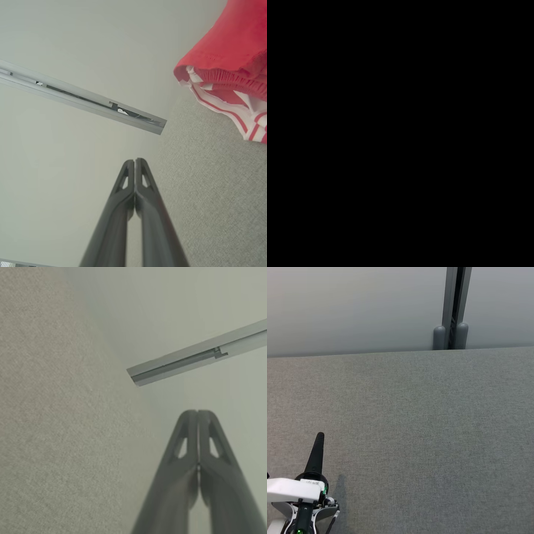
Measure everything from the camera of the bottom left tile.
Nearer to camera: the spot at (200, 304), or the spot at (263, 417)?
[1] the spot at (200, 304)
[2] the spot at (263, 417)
[1]

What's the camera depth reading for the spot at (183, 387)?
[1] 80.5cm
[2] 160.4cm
[1]

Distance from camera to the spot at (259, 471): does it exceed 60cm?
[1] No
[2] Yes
[2]

